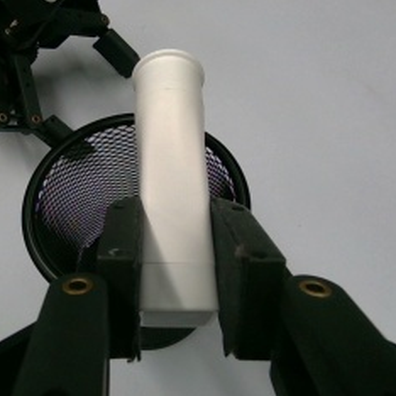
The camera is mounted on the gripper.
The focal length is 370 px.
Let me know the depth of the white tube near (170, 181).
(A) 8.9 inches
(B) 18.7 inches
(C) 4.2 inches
(C) 4.2 inches
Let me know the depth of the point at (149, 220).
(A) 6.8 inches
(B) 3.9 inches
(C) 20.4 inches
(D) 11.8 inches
(B) 3.9 inches
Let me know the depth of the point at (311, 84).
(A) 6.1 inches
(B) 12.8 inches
(B) 12.8 inches
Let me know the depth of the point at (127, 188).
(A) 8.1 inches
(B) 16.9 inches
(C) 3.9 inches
(A) 8.1 inches
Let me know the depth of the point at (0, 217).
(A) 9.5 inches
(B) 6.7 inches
(A) 9.5 inches
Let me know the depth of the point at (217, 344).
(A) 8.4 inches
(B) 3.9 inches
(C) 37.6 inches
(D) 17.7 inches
(A) 8.4 inches
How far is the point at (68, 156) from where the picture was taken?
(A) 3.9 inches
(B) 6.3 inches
(B) 6.3 inches
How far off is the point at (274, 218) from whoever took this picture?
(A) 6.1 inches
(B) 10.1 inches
(B) 10.1 inches
